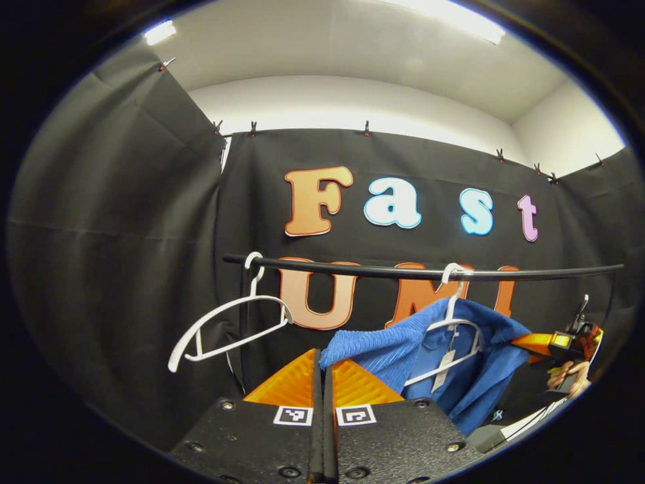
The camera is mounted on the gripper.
Can you tell how far the surface at (332,121) is from the camera?
Answer: 86 centimeters
How far is it from the surface at (195,115) over to the surface at (336,180)?
Answer: 65 centimeters
Estimate how far from the lens the surface at (195,115) is.
Answer: 58 centimeters
Please estimate how far the surface at (303,171) lies from the surface at (395,249).
Answer: 49 centimeters
